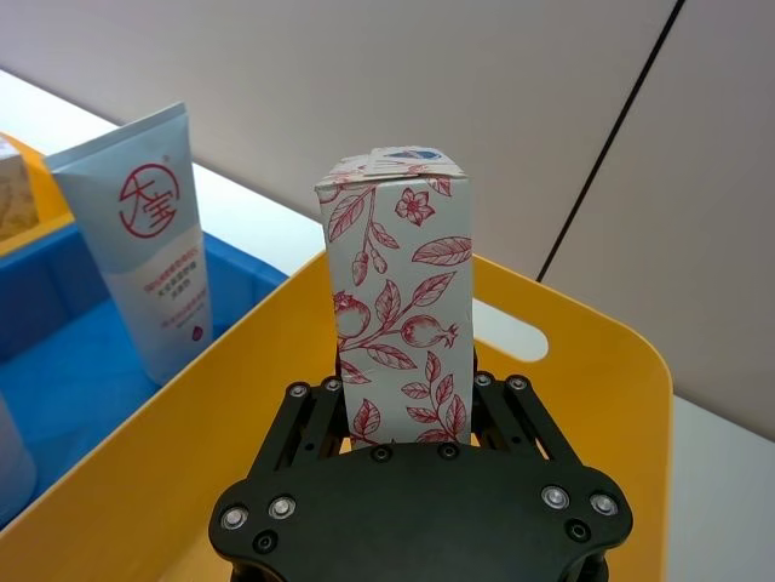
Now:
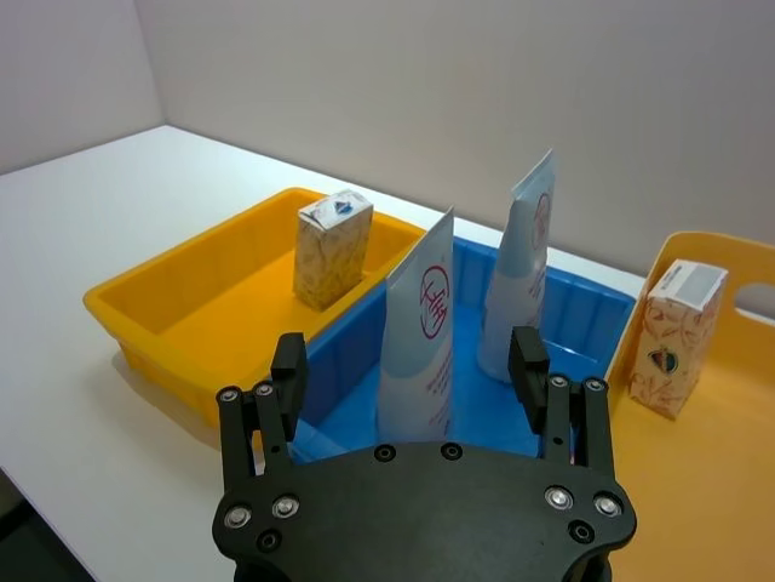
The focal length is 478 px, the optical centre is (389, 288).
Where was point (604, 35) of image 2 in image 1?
out of view
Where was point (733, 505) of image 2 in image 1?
hidden
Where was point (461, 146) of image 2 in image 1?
[205, 81]
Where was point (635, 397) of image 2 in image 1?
hidden
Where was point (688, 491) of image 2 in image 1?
hidden
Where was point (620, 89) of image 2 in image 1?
[345, 31]
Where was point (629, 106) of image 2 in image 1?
[356, 54]
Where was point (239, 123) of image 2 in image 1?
out of view
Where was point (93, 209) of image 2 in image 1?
out of view
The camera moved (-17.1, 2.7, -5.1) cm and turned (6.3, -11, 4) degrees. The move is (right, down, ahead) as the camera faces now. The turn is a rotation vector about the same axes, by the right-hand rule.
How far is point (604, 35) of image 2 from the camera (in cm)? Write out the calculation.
Match in image 1: out of view, so can't triangulate
Depth by eye ≈ 38.3 cm
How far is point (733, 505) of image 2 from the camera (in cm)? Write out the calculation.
Match in image 1: hidden, so can't triangulate
Depth by eye ≈ 28.7 cm
